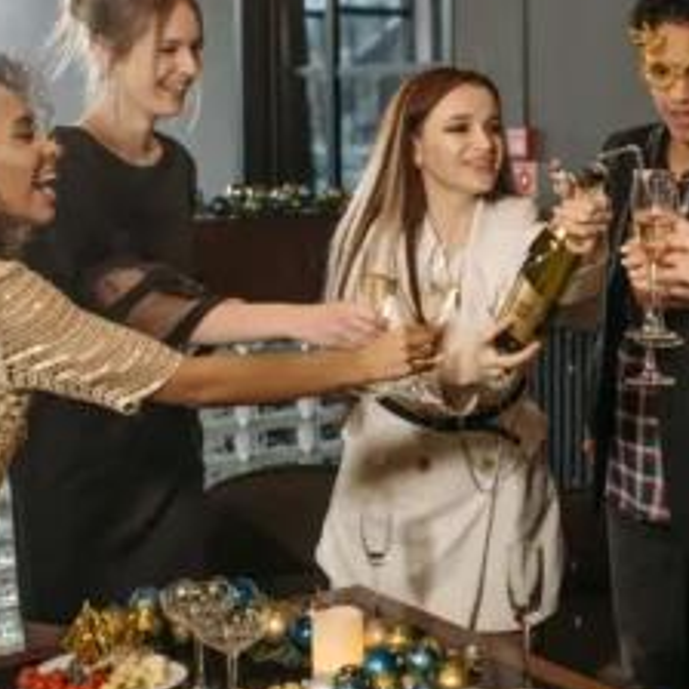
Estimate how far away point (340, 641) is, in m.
2.057
